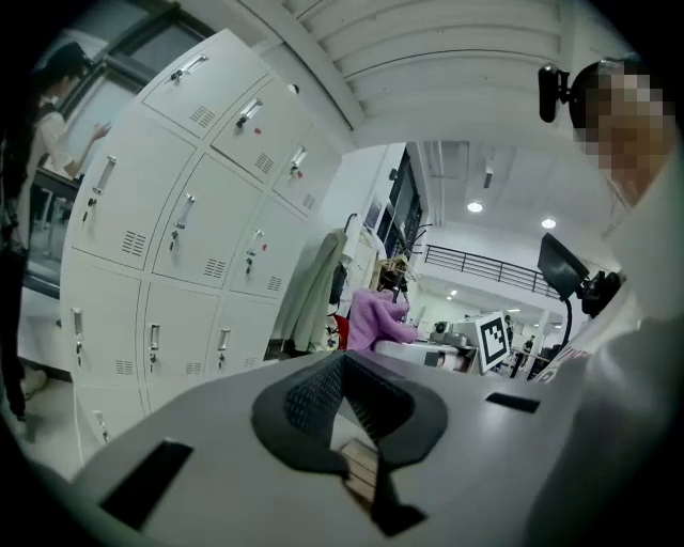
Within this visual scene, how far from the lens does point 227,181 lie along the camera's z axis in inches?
18.11

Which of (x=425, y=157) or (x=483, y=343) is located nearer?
(x=483, y=343)

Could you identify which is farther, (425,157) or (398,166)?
(425,157)

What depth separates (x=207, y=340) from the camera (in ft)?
1.780

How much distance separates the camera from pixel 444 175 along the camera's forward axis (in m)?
3.723

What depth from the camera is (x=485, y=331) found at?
157mm

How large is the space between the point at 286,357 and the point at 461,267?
6257mm

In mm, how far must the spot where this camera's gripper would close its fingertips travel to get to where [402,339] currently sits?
92

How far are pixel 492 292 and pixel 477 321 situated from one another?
661.1 centimetres

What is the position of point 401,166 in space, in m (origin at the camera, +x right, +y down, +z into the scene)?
(1.425, -2.598, 3.333)

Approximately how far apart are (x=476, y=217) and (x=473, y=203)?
0.797 m

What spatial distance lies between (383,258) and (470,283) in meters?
5.244

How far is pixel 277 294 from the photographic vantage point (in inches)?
31.53

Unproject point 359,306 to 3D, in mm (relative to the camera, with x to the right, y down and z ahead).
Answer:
(20, 37, 181)

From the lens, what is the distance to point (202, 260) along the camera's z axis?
474mm

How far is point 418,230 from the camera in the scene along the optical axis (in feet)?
17.997

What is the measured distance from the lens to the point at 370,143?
147.1 cm

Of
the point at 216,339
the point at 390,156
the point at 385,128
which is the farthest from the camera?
the point at 390,156

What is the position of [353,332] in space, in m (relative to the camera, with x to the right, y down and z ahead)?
(0.013, 0.070, 0.184)

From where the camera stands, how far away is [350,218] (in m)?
1.492

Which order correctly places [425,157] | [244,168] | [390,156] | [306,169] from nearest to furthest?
[244,168] → [306,169] → [390,156] → [425,157]

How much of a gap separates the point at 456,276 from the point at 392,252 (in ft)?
10.471

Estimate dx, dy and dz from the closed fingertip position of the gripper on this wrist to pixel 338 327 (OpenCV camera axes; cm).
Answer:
(-4.8, 52.4, 157.7)

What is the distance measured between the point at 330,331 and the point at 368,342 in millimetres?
1520

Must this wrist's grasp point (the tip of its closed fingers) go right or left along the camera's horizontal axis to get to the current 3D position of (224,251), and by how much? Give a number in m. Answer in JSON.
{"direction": "left", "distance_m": 0.455}

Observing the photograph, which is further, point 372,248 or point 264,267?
point 372,248

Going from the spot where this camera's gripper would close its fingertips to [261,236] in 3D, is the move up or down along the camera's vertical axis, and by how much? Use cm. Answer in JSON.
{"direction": "up", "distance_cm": 21.5}
